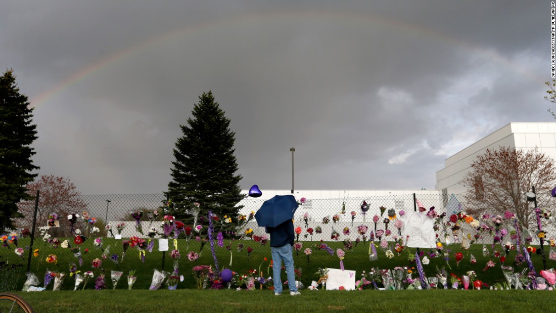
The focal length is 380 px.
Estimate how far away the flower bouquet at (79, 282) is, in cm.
800.8
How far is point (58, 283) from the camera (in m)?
7.949
